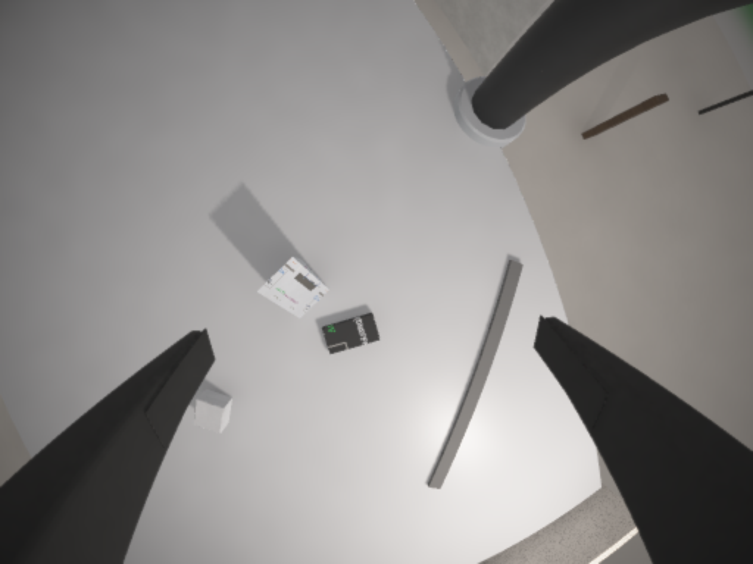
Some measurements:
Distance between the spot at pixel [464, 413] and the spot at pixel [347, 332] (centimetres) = 17 cm
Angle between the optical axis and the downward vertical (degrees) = 6°
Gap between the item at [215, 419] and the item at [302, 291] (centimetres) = 12 cm
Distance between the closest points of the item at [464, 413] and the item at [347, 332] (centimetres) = 12 cm
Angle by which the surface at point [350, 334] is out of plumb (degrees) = 90°
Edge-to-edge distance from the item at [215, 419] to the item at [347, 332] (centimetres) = 13 cm
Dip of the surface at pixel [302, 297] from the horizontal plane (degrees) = 55°
